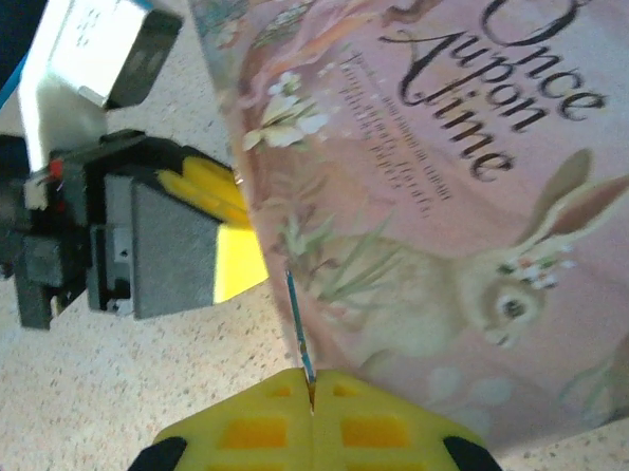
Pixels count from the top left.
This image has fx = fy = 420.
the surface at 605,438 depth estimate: 15 centimeters
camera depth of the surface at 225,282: 16 centimeters
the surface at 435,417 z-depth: 7 centimeters
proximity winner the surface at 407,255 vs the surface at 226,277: the surface at 407,255
